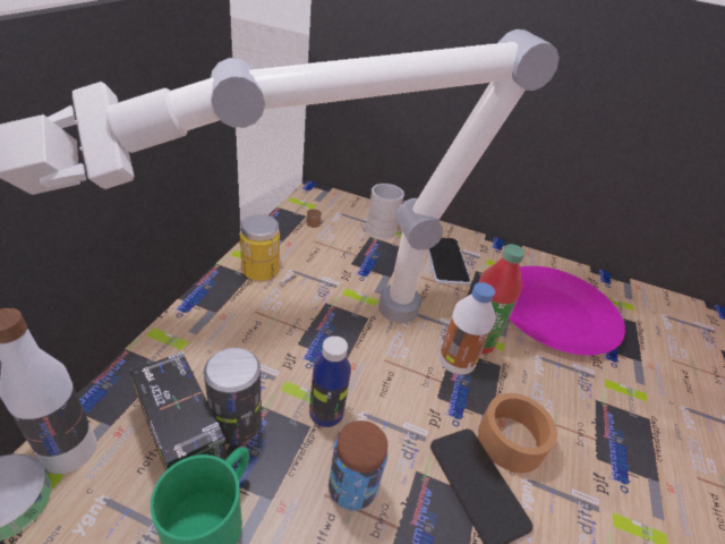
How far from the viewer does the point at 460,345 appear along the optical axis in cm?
71.0

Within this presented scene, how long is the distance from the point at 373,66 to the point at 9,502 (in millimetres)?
617

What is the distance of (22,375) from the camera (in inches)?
17.98

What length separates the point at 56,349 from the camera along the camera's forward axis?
84.5 cm

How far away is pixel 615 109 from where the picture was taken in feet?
2.779

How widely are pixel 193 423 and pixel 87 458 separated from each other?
14.7 centimetres

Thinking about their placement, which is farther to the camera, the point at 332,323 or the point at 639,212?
the point at 639,212

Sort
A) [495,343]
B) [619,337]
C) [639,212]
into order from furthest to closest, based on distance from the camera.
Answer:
[639,212] → [619,337] → [495,343]

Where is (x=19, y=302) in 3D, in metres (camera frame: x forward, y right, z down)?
(0.743, -0.547, 0.048)

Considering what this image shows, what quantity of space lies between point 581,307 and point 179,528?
775mm

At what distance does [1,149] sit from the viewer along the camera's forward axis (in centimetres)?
49.6

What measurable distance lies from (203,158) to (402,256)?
596 millimetres

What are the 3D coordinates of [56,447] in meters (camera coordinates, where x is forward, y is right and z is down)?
(0.521, -0.343, 0.196)

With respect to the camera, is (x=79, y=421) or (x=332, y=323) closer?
(x=79, y=421)

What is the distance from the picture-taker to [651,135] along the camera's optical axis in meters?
0.850

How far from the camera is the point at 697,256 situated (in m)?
0.944

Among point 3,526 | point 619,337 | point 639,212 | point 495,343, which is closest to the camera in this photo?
point 3,526

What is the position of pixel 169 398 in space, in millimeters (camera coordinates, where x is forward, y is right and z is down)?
(565, -235, 153)

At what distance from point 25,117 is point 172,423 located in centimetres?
48.3

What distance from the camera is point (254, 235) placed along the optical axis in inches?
31.15

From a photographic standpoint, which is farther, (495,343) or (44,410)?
(495,343)

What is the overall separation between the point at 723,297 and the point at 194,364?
3.430 ft

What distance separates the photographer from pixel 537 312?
2.901ft
